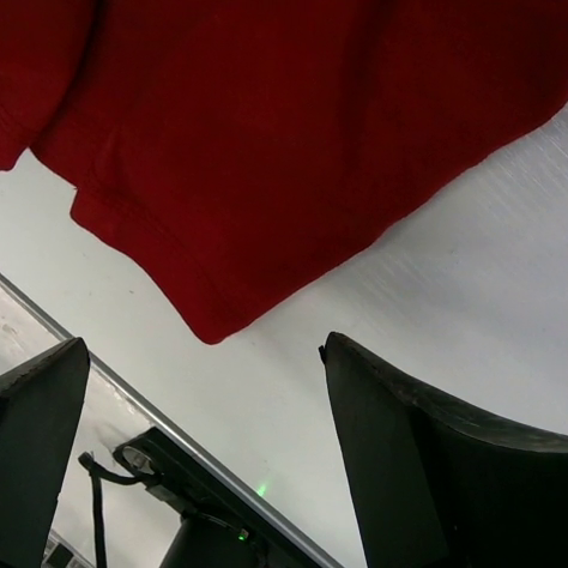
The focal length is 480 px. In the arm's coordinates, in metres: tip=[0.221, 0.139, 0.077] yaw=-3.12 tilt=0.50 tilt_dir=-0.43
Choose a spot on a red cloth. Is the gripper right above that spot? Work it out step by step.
Red cloth: at (242, 137)
Where the gripper would land: (258, 272)
Offset right in the image ≈ -0.007 m
Offset up in the image ≈ 0.052 m
Image right, in the arm's axes = (cos(yaw), sin(yaw)) = (cos(-3.12), sin(-3.12)) = (-1.000, -0.022)
Image up, in the arm's axes = (-sin(yaw), cos(yaw)) = (0.022, -1.000)
Move = offset right * image right + offset up * image up = -0.007 * (-1.000, -0.022) + 0.052 * (0.022, -1.000) = (0.008, -0.052) m
Target = tip + move = (0.221, 0.139) + (0.008, -0.052) = (0.229, 0.087) m
Distance to move = sqrt(0.008^2 + (-0.052)^2) = 0.053 m
Lined up (within 0.02 m)? 0.053 >= 0.02, so no
